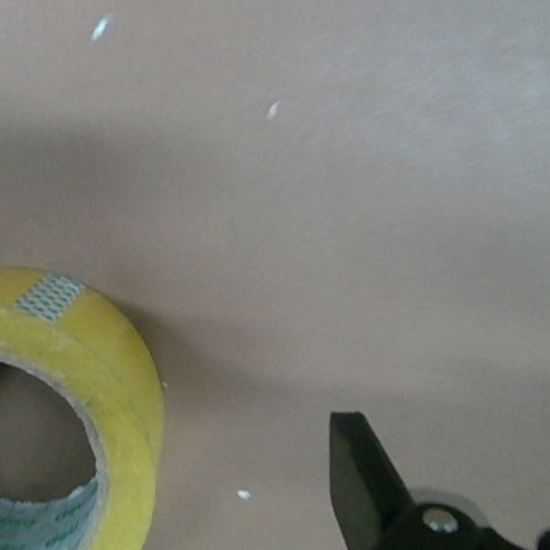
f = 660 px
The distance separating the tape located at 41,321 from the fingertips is 41 mm.
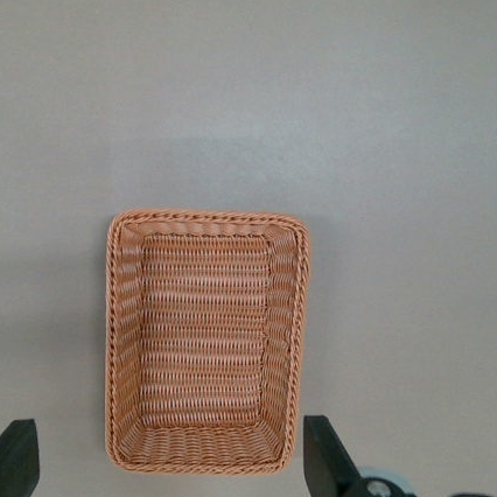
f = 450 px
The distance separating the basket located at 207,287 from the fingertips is 437 mm.
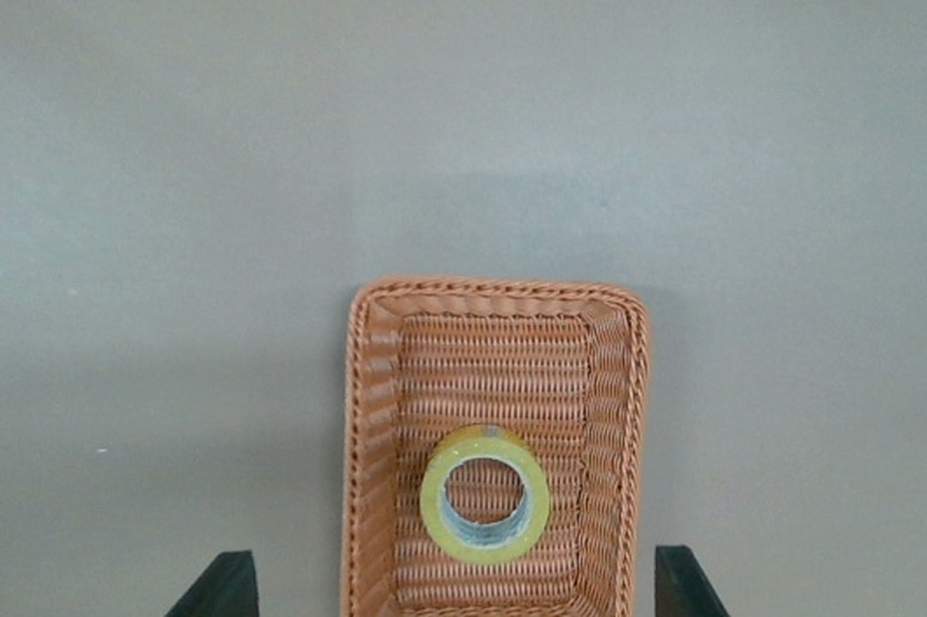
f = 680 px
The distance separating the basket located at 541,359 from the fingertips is 442 mm.
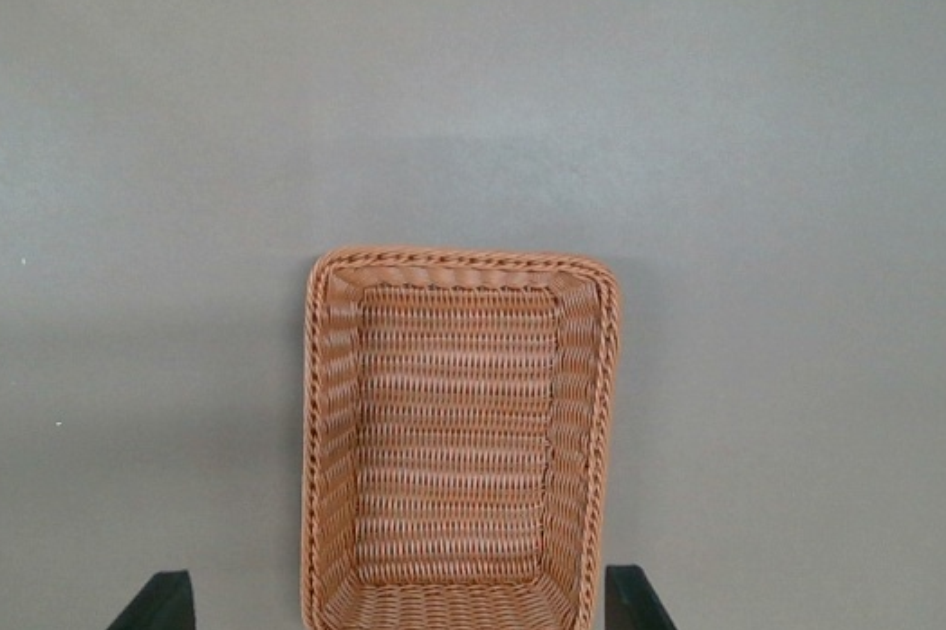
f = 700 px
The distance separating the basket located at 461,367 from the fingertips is 437 mm.
